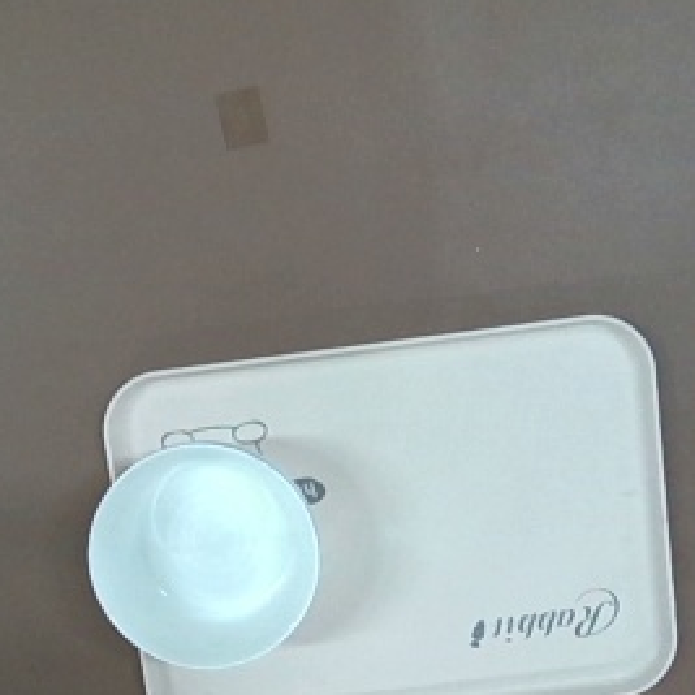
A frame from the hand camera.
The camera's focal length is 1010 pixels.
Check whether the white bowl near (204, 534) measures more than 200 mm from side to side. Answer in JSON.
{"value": false}

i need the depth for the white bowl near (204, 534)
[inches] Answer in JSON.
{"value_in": 22.0}

